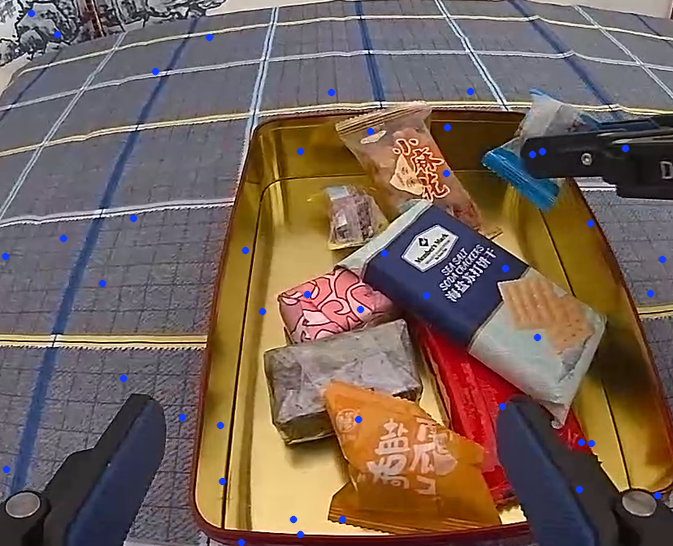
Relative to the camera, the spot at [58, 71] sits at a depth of 523 millimeters.
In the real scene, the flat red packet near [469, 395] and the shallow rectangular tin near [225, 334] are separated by 107 millimeters, point to point.
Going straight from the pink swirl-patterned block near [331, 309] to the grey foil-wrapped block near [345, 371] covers 34 millimeters.
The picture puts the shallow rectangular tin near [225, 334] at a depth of 208 millimeters.
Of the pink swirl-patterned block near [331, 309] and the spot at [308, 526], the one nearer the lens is the spot at [308, 526].
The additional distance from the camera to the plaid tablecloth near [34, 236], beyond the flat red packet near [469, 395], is 108 millimeters.
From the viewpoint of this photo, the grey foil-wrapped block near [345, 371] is 200 millimeters away.
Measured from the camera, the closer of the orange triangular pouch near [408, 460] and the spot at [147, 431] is the spot at [147, 431].
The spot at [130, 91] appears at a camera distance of 446 millimeters.
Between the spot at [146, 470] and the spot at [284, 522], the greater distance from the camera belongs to the spot at [284, 522].
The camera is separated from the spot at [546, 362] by 194 millimeters.
